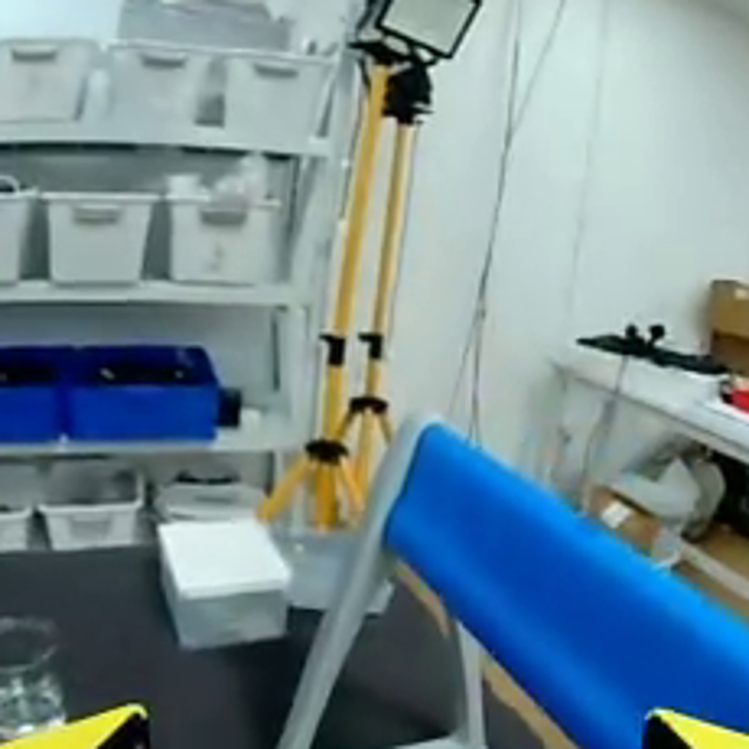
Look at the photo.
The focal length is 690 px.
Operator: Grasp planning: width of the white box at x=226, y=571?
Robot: roughly 11.0cm
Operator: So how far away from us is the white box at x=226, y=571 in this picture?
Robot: roughly 59.8cm
